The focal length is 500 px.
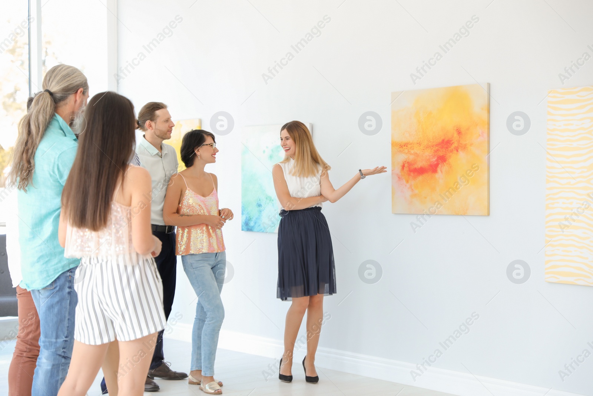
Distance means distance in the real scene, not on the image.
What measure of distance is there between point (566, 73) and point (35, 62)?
15.7 feet

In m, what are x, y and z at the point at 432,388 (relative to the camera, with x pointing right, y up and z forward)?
(0.92, -1.29, 3.41)

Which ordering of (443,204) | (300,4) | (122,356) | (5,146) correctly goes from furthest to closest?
(5,146) > (300,4) > (443,204) > (122,356)

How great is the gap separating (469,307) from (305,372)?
1.24 metres

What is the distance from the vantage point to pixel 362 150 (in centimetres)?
376

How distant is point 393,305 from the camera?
3613 mm

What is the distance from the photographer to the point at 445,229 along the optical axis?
3402 mm

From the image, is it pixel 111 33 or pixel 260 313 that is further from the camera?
pixel 111 33

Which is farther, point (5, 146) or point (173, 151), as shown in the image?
point (5, 146)

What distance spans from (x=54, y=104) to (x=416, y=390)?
280 cm

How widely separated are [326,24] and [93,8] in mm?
2892

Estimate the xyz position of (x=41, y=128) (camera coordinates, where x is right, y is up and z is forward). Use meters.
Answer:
(-1.09, 0.30, 2.14)

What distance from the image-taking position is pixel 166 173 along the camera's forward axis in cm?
349

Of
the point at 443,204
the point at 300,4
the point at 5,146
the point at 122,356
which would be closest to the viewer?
the point at 122,356

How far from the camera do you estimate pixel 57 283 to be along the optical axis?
211 cm

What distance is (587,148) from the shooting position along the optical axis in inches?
114

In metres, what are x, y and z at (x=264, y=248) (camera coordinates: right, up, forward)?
(-0.28, -0.44, 4.34)

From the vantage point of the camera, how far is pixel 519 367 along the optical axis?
3117 mm

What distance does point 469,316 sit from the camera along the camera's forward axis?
130 inches

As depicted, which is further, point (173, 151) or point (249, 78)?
point (249, 78)

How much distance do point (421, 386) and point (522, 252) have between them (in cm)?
115

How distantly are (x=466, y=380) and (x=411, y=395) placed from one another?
370 millimetres

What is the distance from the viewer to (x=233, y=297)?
4.52 m
